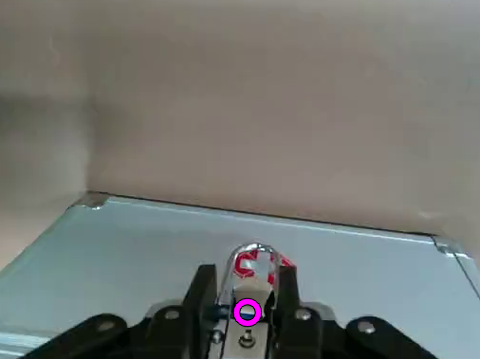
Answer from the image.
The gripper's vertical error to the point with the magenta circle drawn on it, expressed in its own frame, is 0.5 cm down.
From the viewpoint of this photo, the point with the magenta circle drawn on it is 14.3 cm away.
